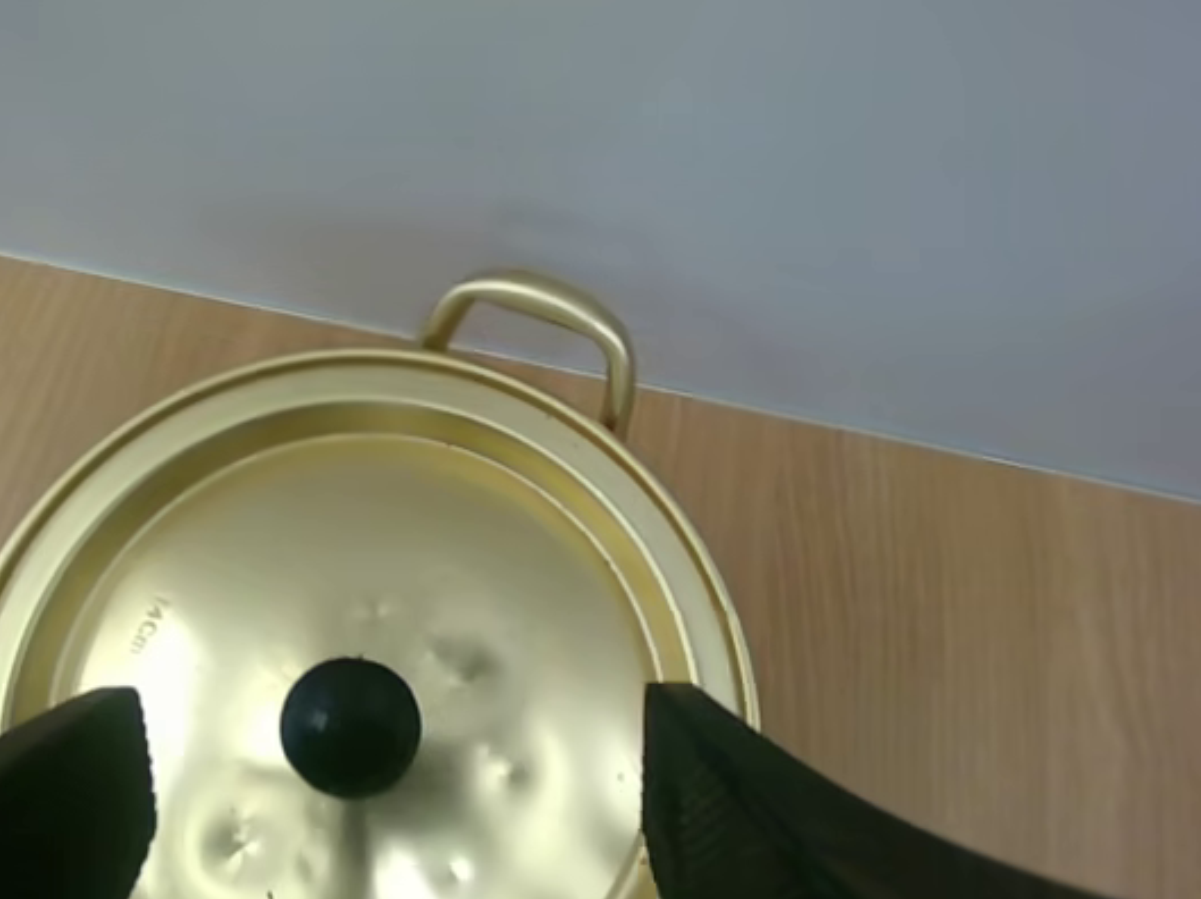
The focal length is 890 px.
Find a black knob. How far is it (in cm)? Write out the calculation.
Pixel: (350, 727)
Edge pixels: (283, 705), (417, 750)
Size in the image = √((417 − 283)² + (750 − 705)²) = 141 px
True size ≈ 2.8 cm
Depth = focal length × true size / size in the image = 890 × 2.8 / 141 = 17.7 cm
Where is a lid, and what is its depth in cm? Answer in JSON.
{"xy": [391, 591], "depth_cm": 19.4}
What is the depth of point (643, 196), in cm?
20.6
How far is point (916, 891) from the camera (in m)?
0.062
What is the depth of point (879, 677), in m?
0.269
